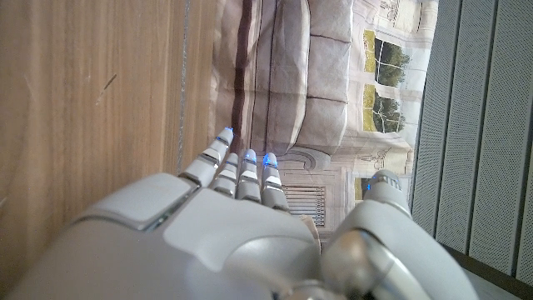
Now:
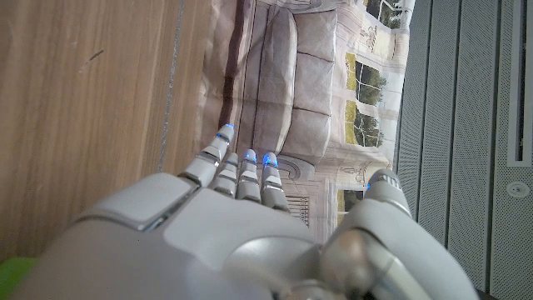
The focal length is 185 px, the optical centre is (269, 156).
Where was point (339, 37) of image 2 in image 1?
[356, 13]
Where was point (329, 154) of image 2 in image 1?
[346, 143]
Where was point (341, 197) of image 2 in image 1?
[359, 185]
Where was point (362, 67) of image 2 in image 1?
[382, 44]
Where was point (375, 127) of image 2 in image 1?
[395, 110]
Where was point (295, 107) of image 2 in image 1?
[309, 96]
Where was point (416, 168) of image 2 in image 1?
[440, 149]
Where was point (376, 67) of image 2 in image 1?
[398, 44]
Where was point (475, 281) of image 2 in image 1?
[501, 267]
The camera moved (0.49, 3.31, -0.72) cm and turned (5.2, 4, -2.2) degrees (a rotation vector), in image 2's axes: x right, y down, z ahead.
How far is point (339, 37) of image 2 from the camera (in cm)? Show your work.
Same point in image 1: (356, 13)
Lens distortion: small, but non-square pixels can throw off triangulation
Estimated depth ≈ 68.6 cm
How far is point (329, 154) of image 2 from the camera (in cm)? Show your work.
Same point in image 1: (346, 143)
Lens distortion: small
Corrected for the turn = (346, 143) rotated by (-5.2, -4, 2.2) degrees = (331, 163)
Parallax in y = 163 - 154 = 9 px, too small to triangulate
Estimated depth ≈ 66.7 cm
